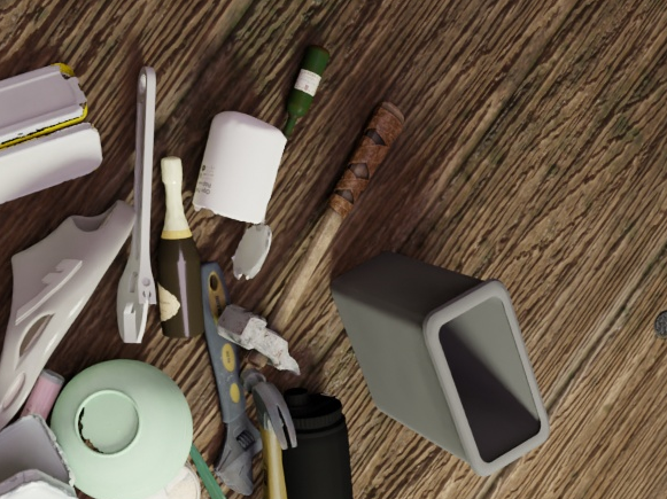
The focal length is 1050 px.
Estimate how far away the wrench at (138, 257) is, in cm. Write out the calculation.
Edges: (140, 70), (138, 343)
True span across the line of sight ≈ 27.5 cm
Span in the image = √((140 − 138)² + (343 − 70)²) = 273 px
Distance from the camera = focal length × true span / span in the image = 1050 × 27.5 / 273 = 105.8 cm
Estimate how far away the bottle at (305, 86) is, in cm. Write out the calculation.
Edges: (321, 46), (287, 137)
True span across the line of sight ≈ 10.2 cm
Span in the image = √((321 − 287)² + (137 − 46)²) = 97 px
Distance from the camera = focal length × true span / span in the image = 1050 × 10.2 / 97 = 110.4 cm
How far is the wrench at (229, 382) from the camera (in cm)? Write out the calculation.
Edges: (220, 267), (238, 494)
True span across the line of sight ≈ 25.1 cm
Span in the image = √((238 − 220)² + (494 − 267)²) = 228 px
Distance from the camera = focal length × true span / span in the image = 1050 × 25.1 / 228 = 115.6 cm
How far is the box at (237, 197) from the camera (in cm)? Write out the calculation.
Edges: (259, 119), (234, 277)
True span across the line of sight ≈ 16.4 cm
Span in the image = √((259 − 234)² + (277 − 119)²) = 160 px
Distance from the camera = focal length × true span / span in the image = 1050 × 16.4 / 160 = 107.6 cm
